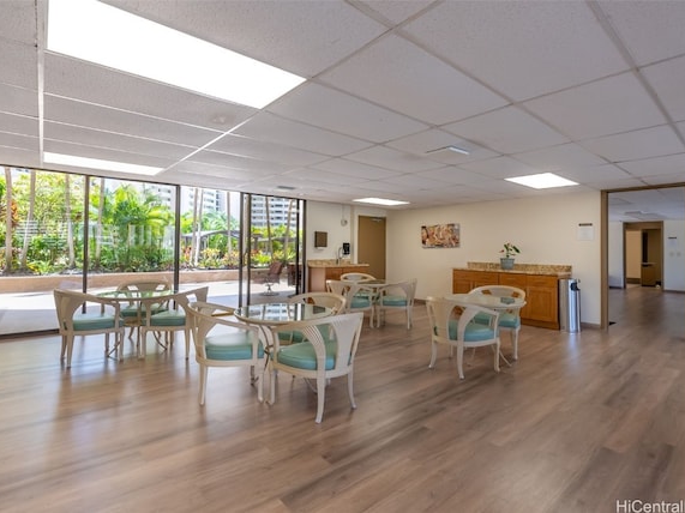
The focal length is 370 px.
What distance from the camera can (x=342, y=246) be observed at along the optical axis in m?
9.13

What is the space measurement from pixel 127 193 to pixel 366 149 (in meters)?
4.57

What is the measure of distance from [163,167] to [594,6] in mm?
4882

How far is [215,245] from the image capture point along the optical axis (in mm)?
7521

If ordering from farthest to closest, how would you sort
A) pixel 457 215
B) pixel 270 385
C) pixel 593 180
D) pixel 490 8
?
pixel 457 215
pixel 593 180
pixel 270 385
pixel 490 8

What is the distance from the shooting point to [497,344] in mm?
4353

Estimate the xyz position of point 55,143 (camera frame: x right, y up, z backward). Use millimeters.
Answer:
(-3061, 1209, -3836)

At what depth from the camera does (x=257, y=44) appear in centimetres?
201

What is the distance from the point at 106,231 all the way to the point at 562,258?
26.9 ft

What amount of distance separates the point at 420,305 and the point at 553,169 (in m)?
4.94

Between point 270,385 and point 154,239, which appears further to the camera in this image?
point 154,239

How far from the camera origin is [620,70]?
89.4 inches

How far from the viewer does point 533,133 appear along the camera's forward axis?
11.3ft

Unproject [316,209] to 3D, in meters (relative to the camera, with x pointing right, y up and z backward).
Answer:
(-0.63, 1.11, -8.59)

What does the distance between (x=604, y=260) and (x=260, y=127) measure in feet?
20.7

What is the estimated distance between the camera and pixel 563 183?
19.6 feet

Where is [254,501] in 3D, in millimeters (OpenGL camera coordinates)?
(-476, -1327, -1979)

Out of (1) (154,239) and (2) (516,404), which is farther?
(1) (154,239)

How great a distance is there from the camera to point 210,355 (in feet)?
10.5

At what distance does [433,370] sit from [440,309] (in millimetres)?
693

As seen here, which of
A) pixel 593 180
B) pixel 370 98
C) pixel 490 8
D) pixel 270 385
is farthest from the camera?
pixel 593 180

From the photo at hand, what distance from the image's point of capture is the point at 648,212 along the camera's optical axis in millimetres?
10343
